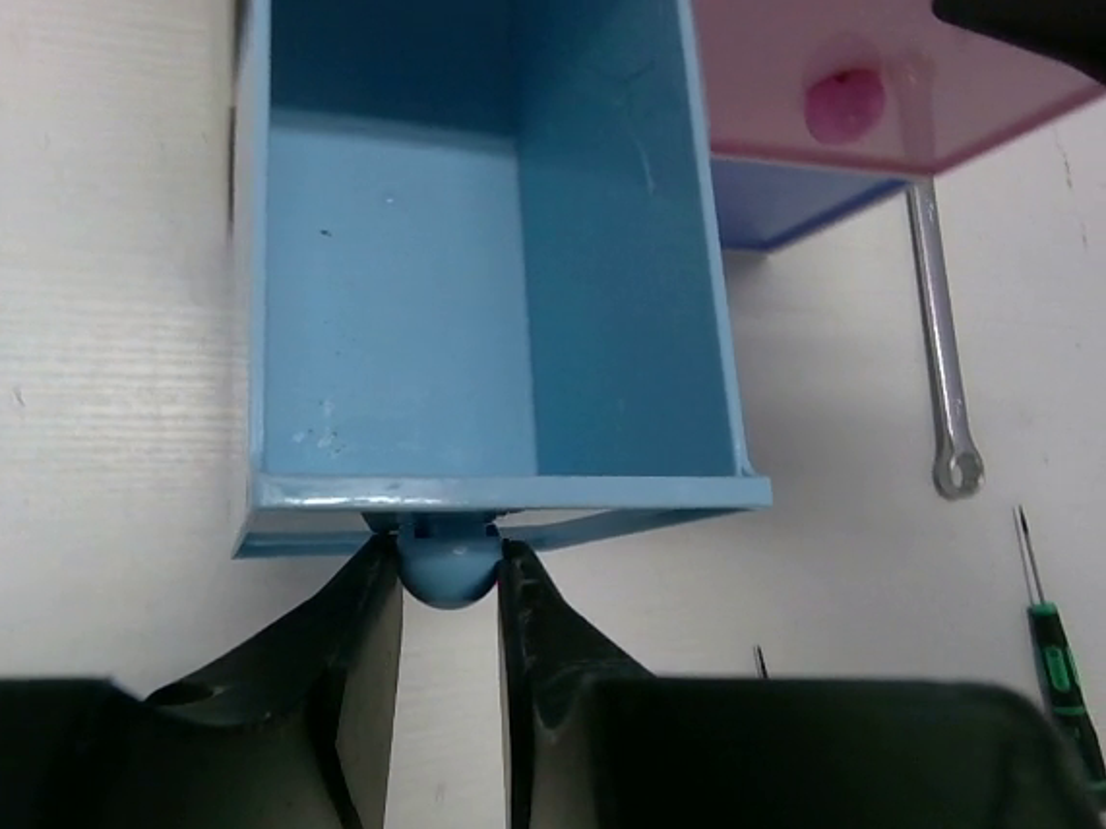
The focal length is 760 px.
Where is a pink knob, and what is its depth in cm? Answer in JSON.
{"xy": [845, 107], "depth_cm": 19.5}
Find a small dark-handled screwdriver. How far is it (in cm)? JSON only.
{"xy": [1056, 663], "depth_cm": 36.1}
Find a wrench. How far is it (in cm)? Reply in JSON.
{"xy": [955, 465], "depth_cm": 36.0}
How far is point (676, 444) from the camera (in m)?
0.130
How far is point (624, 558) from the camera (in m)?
0.299
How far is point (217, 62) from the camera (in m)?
0.263
